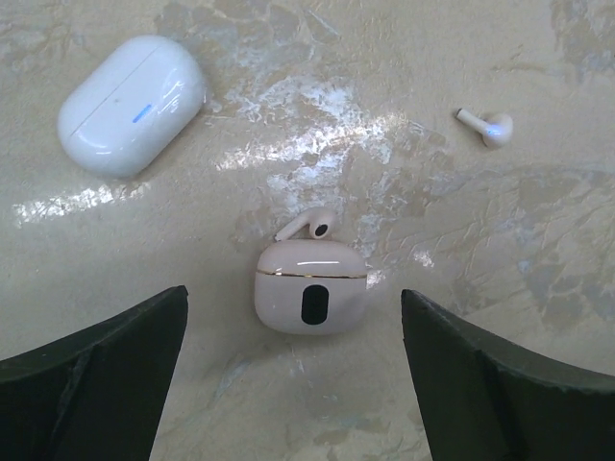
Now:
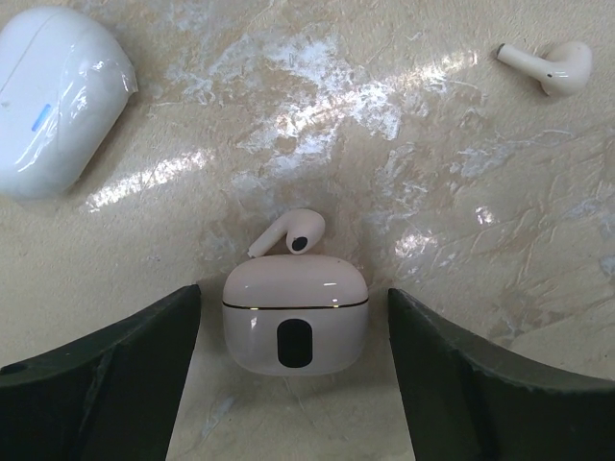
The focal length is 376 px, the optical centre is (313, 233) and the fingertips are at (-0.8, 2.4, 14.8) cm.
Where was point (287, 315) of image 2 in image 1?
[311, 282]
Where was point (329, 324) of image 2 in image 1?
[342, 290]
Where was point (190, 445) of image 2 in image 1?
[205, 404]
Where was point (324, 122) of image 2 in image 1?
[339, 145]
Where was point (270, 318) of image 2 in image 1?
[298, 283]
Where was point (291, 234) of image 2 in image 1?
[315, 223]
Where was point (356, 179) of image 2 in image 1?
[359, 189]
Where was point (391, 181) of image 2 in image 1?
[383, 193]
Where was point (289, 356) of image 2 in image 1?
[309, 315]
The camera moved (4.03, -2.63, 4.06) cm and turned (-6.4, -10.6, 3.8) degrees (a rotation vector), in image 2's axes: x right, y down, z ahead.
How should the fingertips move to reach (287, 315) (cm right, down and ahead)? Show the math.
In image 1: (311, 282)
Lens distortion: small
With the camera's turn undone = (311, 282) rotated by (6.4, 10.6, -3.8) degrees = (383, 238)
Disparity in x = 383 - 287 = 96 px
Pixels from centre = 383 - 313 = 70 px
Depth = (focal length * move right - pixels from centre * move ahead) / disparity = (376 * 4.03 - 70 * 4.06) / 96 = (1515.28 - 284.2) / 96 = 1231.08 / 96 = 12.8 cm
Right of the camera = (x - centre x) * depth / focal length = (287 - 313) * 12.8 / 376 = -0.9 cm
Down from the camera = (y - centre y) * depth / focal length = (315 - 233) * 12.8 / 376 = 2.8 cm
Offset = (right, down, depth) - fingertips = (-0.9, 2.8, 12.8) - (-0.8, 2.4, 14.8) = (-0.1, 0.4, -2.0) cm
Is that point where the fingertips would close? maybe
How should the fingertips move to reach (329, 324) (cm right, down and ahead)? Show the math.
In image 1: (342, 290)
Lens distortion: small
With the camera's turn undone = (342, 290) rotated by (6.4, 10.6, -3.8) degrees = (416, 244)
Disparity in x = 416 - 329 = 87 px
Pixels from centre = 416 - 313 = 103 px
Depth = (focal length * move right - pixels from centre * move ahead) / disparity = (376 * 4.03 - 103 * 4.06) / 87 = (1515.28 - 418.18) / 87 = 1097.1 / 87 = 12.6 cm
Right of the camera = (x - centre x) * depth / focal length = (329 - 313) * 12.6 / 376 = 0.5 cm
Down from the camera = (y - centre y) * depth / focal length = (324 - 233) * 12.6 / 376 = 3.0 cm
Offset = (right, down, depth) - fingertips = (0.5, 3.0, 12.6) - (-0.8, 2.4, 14.8) = (1.3, 0.6, -2.2) cm
Is that point where the fingertips would close? maybe
